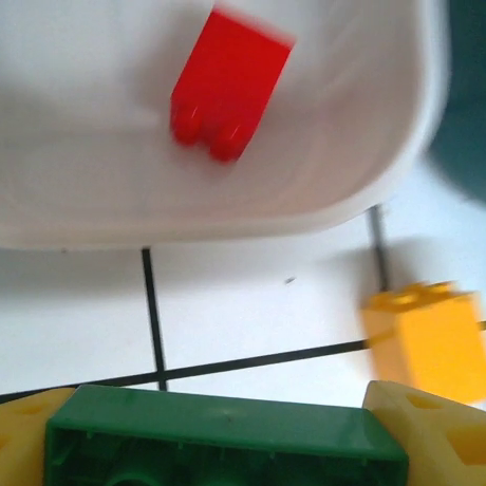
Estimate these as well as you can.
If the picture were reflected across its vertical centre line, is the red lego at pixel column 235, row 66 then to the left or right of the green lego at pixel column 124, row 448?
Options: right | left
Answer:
left
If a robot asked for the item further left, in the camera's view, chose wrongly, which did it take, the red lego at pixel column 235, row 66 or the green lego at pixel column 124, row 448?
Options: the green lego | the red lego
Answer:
the red lego
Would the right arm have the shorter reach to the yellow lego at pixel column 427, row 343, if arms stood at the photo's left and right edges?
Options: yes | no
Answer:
yes
